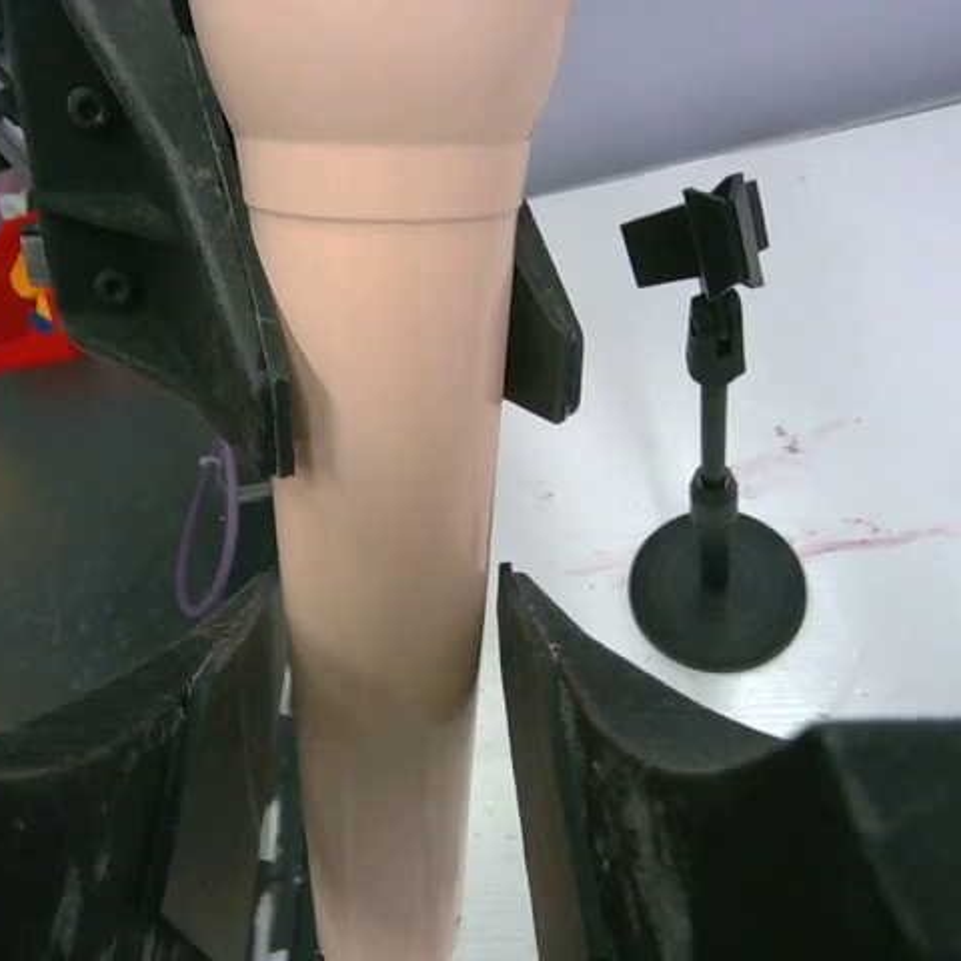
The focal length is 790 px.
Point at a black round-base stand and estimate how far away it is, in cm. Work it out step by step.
Pixel: (733, 629)
Opposite edges: (629, 593), (805, 593)
Size in the image = 805 - 629 = 176 px
True size ≈ 10.7 cm
Depth = focal length · true size / size in the image = 790 · 10.7 / 176 = 48.0 cm
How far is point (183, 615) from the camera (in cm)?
63.4
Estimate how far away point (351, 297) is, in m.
0.100
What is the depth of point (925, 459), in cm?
51.4
